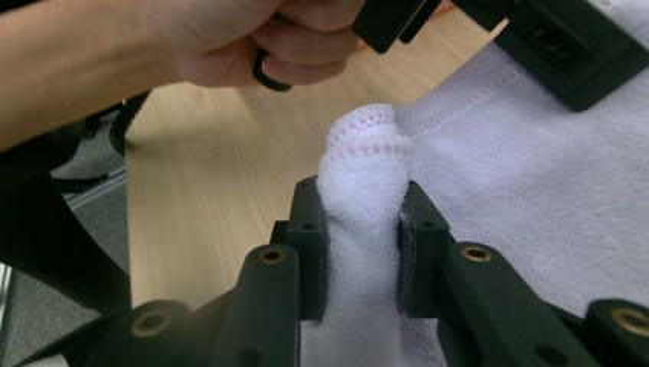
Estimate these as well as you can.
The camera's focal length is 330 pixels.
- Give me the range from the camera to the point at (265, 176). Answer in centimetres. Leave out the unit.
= 22.0
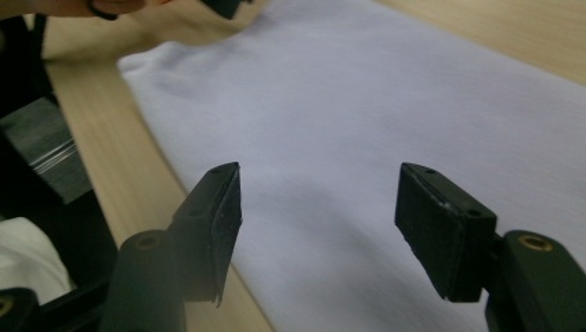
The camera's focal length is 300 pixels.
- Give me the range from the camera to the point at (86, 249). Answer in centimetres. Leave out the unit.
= 24.4
